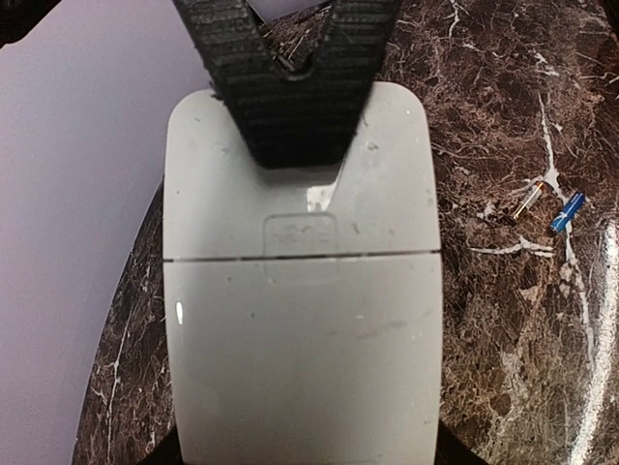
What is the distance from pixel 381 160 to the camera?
6.1 cm

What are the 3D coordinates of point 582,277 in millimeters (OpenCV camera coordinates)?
(212, 33, 186)

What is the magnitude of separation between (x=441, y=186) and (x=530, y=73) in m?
0.18

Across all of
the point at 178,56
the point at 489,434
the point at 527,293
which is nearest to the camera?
the point at 489,434

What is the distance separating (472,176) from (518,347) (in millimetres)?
152

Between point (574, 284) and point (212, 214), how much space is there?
259 mm

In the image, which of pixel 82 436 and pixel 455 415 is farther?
pixel 82 436

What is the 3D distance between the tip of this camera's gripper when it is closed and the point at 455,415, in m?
0.17

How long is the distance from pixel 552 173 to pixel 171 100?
0.65 meters

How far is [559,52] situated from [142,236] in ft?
2.17

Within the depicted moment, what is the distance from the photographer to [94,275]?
511mm

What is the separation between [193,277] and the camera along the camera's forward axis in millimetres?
59

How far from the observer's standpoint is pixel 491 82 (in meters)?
0.29

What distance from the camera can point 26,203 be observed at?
40.4 cm

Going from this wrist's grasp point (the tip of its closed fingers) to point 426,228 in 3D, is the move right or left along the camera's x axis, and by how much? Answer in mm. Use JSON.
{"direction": "right", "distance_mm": 21}

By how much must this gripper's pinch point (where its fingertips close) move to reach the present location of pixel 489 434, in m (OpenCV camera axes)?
(0.133, 0.090, 0.089)

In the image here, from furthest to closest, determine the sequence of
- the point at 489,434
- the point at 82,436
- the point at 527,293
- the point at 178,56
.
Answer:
the point at 178,56, the point at 82,436, the point at 527,293, the point at 489,434

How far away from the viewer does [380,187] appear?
60 mm

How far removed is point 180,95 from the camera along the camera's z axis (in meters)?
0.62

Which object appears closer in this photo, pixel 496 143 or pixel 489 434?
pixel 489 434

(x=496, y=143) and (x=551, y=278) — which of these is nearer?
(x=551, y=278)

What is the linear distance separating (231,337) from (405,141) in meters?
0.05

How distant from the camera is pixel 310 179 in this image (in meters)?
0.06

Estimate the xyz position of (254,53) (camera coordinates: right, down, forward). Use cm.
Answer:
(-0.7, -2.7, 4.5)

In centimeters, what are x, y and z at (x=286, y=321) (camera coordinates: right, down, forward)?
(-0.3, 1.6, 5.8)

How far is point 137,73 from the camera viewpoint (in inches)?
20.91

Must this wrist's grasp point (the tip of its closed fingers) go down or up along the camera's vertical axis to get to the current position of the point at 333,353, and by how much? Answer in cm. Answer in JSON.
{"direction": "up", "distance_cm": 3.3}
